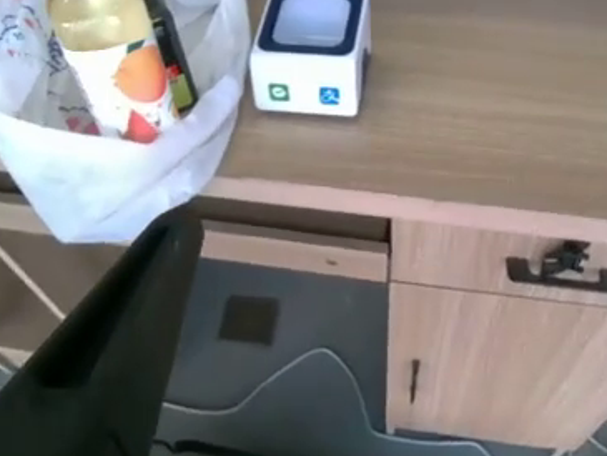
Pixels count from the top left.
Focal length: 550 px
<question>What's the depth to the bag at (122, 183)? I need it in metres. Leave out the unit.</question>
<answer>0.431</answer>
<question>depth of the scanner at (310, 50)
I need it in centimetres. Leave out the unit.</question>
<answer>47.3</answer>
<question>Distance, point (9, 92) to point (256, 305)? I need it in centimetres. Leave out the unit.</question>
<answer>83.8</answer>
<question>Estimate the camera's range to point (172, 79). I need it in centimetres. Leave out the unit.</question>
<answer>49.5</answer>
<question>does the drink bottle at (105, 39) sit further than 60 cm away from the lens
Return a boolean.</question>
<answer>False</answer>
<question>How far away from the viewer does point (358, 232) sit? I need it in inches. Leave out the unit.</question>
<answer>22.1</answer>
